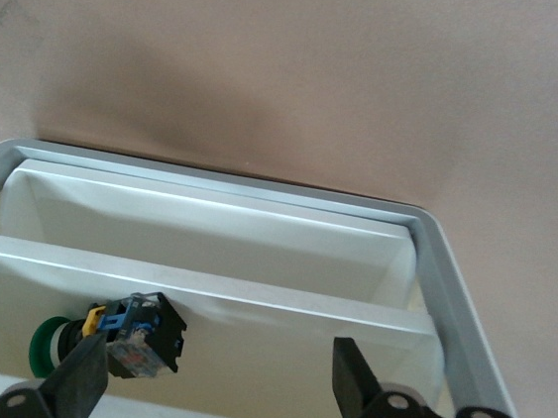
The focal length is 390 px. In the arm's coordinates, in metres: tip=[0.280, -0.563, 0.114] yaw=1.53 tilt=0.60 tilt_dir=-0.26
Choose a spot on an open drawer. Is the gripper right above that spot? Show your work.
Open drawer: pixel (221, 184)
Spot straight below the gripper: (231, 300)
Gap right in the image: about -0.019 m
Gap up in the image: about 0.014 m
Image right, in the arm's axes = (cos(yaw), sin(yaw)) = (cos(1.53), sin(1.53)) = (0.041, 0.999)
Image up, in the arm's axes = (-sin(yaw), cos(yaw)) = (-0.999, 0.041)
Move = gap right * image right + gap up * image up = -0.019 * (0.041, 0.999) + 0.014 * (-0.999, 0.041) = (-0.015, -0.018) m
Goal = tip + move = (0.280, -0.563) + (-0.015, -0.018) = (0.265, -0.581) m
Length of the move = sqrt((-0.015)^2 + (-0.018)^2) = 0.023 m
Lined up (within 0.02 m)? 0.023 >= 0.02, so no
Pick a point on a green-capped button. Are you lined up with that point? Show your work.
Green-capped button: pixel (122, 333)
Spot straight below the gripper: (231, 300)
Gap right in the image: about -0.053 m
Gap up in the image: about -0.014 m
Image right, in the arm's axes = (cos(yaw), sin(yaw)) = (cos(1.53), sin(1.53)) = (0.041, 0.999)
Image up, in the arm's axes = (-sin(yaw), cos(yaw)) = (-0.999, 0.041)
Move = gap right * image right + gap up * image up = -0.053 * (0.041, 0.999) + (-0.014) * (-0.999, 0.041) = (0.012, -0.054) m
Goal = tip + move = (0.280, -0.563) + (0.012, -0.054) = (0.292, -0.617) m
Length of the move = sqrt(0.012^2 + (-0.054)^2) = 0.055 m
Lined up (within 0.02 m)? 0.055 >= 0.02, so no
